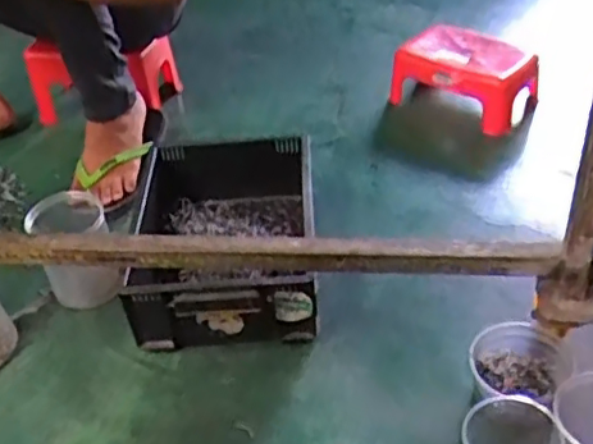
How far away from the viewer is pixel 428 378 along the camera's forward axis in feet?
3.161

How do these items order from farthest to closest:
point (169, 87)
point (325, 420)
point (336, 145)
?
point (169, 87) > point (336, 145) > point (325, 420)

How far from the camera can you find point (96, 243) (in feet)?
3.051

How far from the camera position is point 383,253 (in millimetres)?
875

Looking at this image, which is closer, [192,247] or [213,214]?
[192,247]

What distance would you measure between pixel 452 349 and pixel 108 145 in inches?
26.20

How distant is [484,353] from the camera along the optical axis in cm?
89.7

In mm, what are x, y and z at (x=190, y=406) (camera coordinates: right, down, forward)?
(-129, 224, 918)

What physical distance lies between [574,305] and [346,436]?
12.39 inches

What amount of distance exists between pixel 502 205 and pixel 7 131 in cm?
93.9

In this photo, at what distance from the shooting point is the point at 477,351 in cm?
90.1

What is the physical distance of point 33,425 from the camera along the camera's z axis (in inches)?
36.66

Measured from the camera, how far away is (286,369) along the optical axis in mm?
1021

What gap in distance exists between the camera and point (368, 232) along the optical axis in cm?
128.7

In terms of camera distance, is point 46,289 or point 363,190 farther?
point 363,190

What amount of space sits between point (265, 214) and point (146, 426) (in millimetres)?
416

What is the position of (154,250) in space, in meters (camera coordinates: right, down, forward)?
(-0.173, 0.034, 0.924)

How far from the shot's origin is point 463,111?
142.6 cm

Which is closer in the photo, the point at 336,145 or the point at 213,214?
the point at 213,214

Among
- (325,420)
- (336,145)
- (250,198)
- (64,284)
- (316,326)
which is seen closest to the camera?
(325,420)

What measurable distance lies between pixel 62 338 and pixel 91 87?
420 millimetres

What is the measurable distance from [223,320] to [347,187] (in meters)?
0.405

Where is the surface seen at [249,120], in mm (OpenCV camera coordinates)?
(-94, -201, 1515)
